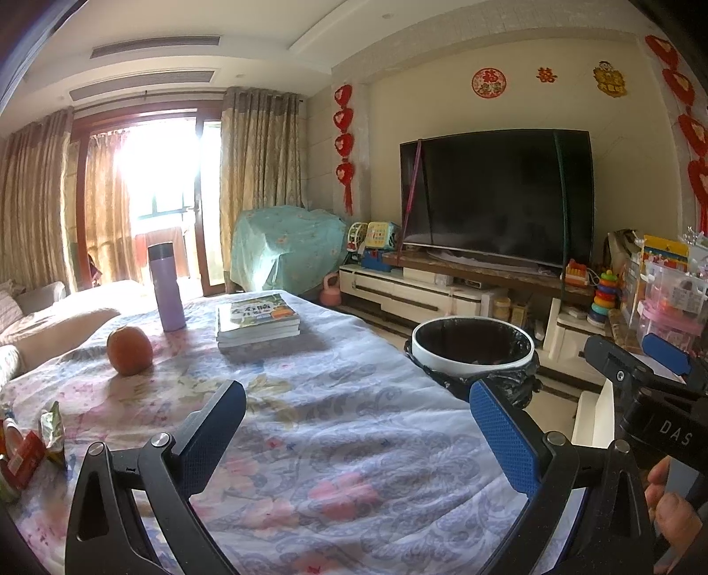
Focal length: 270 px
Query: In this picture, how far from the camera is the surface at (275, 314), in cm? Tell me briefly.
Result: The camera sees the surface at (275, 314) at a depth of 51.6 centimeters.
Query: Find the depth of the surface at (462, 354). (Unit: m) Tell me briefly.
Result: The distance between the lens and the surface at (462, 354) is 0.497 meters.
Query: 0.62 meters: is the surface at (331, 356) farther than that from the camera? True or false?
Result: false
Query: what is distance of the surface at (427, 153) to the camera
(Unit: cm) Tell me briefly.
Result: The surface at (427, 153) lies at roughly 146.9 centimeters from the camera.
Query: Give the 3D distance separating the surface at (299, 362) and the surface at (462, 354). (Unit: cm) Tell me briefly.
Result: Measured in 3D, the distance from the surface at (299, 362) to the surface at (462, 354) is 30.7 centimeters.
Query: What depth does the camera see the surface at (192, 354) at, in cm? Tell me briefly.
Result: Looking through the camera, the surface at (192, 354) is about 40.6 centimeters away.
